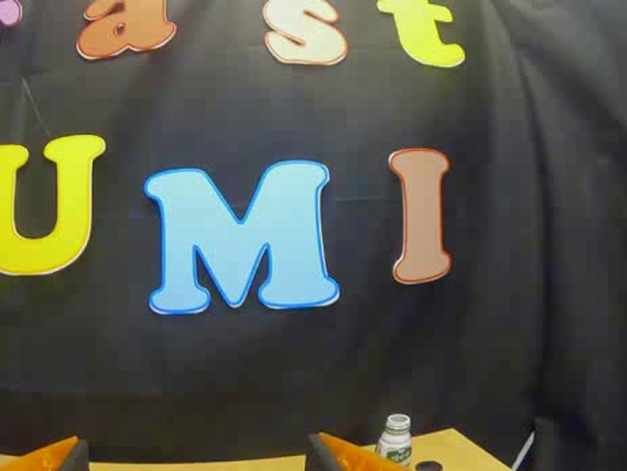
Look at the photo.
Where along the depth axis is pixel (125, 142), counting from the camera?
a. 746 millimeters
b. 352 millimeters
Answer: a
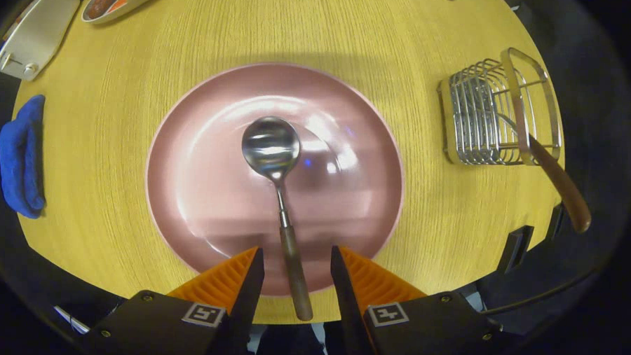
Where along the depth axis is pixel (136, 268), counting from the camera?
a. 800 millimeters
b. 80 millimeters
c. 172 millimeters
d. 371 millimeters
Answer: c
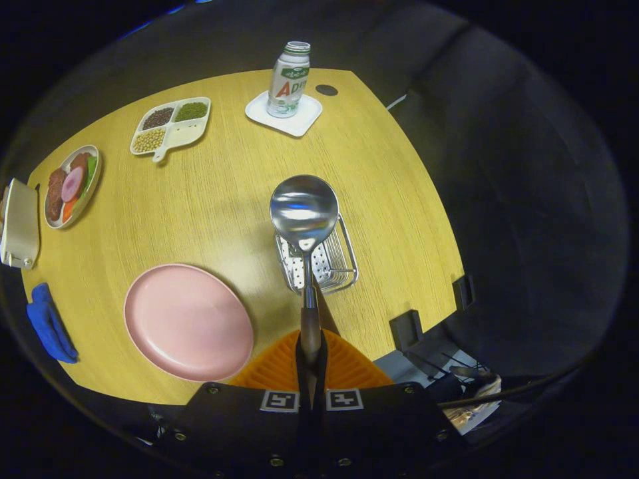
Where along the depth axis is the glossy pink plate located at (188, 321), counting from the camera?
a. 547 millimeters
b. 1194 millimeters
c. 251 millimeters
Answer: c
